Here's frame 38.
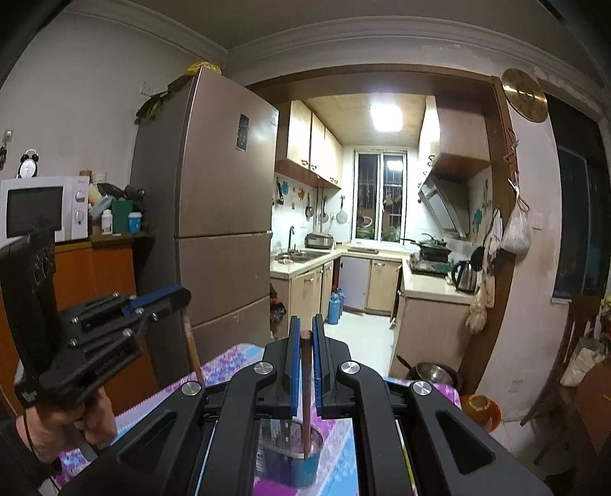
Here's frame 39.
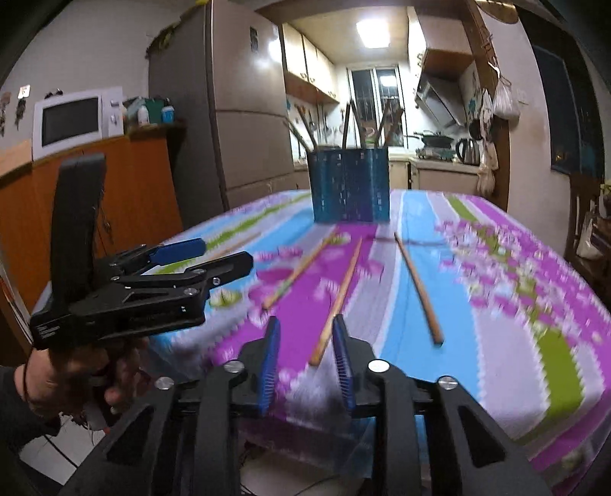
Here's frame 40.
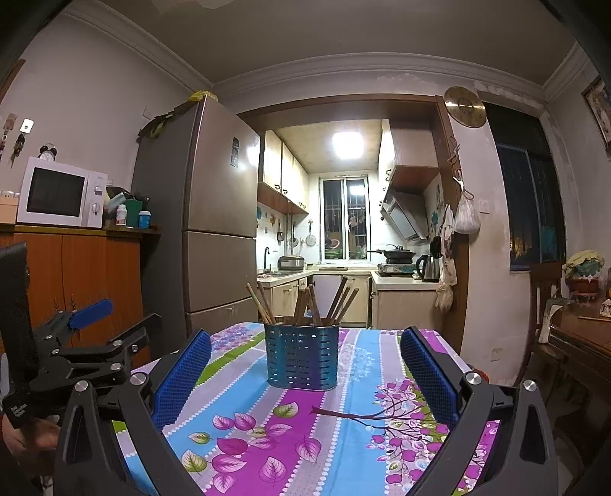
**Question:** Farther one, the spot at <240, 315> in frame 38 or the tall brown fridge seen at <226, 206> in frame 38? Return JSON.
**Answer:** {"answer": "spot at <240, 315> in frame 38"}

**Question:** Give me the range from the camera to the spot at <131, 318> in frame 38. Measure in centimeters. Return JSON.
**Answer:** {"answer_cm": 13}

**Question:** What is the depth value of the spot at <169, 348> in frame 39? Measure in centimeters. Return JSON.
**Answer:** {"answer_cm": 17}

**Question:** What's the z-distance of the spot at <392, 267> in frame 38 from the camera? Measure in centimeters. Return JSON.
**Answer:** {"answer_cm": 273}

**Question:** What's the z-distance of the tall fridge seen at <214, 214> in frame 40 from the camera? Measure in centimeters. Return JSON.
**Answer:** {"answer_cm": 105}

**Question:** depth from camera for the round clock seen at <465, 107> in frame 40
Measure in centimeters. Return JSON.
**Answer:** {"answer_cm": 112}

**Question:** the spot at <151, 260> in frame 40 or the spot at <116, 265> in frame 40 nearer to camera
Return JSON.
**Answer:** {"answer": "spot at <116, 265> in frame 40"}

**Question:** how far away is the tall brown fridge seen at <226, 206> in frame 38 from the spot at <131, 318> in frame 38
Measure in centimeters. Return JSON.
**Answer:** {"answer_cm": 86}

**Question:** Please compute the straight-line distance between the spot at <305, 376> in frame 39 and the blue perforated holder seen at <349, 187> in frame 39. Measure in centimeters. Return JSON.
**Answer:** {"answer_cm": 34}

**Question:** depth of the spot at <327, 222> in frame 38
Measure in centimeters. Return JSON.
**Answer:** {"answer_cm": 346}

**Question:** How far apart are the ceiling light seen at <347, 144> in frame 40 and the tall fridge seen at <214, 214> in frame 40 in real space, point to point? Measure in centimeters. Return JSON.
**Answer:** {"answer_cm": 216}

